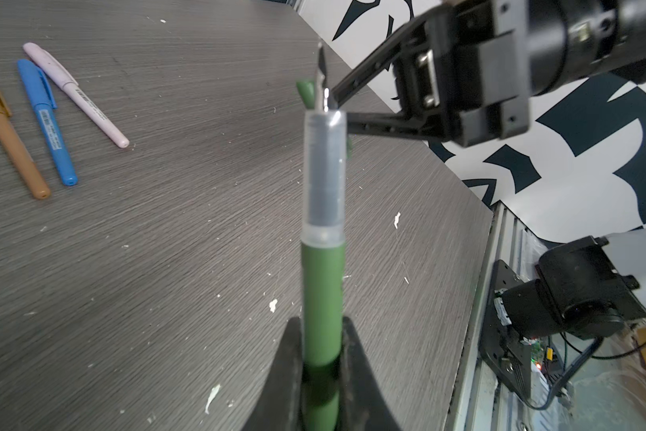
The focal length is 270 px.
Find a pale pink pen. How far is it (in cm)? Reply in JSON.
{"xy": [42, 58], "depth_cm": 26.5}
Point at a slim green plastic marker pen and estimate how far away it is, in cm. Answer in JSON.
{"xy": [319, 362], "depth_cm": 6.8}
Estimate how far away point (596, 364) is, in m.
0.44
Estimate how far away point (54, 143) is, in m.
0.23
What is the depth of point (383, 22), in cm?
67.2
